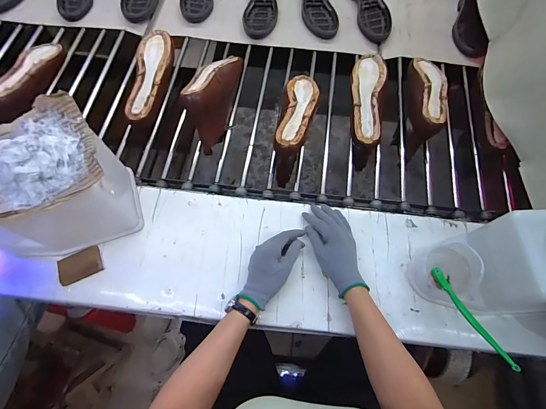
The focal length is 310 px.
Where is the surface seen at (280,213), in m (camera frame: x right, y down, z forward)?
(0.015, 0.018, 0.613)

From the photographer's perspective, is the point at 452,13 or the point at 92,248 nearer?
the point at 92,248

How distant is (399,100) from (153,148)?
1.983ft

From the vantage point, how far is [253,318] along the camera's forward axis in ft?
1.621

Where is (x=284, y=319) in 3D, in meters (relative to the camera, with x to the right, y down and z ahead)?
(0.021, 0.200, 0.539)

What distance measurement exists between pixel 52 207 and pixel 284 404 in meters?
0.395

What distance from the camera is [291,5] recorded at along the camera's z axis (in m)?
0.900

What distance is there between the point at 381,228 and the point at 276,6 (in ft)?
2.288

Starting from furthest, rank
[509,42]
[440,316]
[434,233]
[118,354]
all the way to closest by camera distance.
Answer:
[118,354] > [509,42] > [434,233] > [440,316]

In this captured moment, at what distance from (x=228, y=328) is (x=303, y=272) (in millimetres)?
173

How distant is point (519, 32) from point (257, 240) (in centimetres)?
71.9

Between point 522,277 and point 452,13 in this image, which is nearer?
point 522,277

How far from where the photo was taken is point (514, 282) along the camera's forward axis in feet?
1.489

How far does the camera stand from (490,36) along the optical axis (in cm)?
74.1

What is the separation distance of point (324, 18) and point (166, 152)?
0.578 metres

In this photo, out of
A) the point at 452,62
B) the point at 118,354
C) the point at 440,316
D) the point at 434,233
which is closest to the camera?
the point at 440,316

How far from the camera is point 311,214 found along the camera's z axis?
595 millimetres

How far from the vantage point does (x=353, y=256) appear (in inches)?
21.64

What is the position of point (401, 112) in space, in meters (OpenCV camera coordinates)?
(0.314, -0.225, 0.748)

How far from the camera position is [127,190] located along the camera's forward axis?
1.959ft

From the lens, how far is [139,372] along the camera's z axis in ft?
3.962

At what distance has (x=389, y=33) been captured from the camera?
2.827 feet

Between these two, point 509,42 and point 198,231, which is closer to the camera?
point 198,231
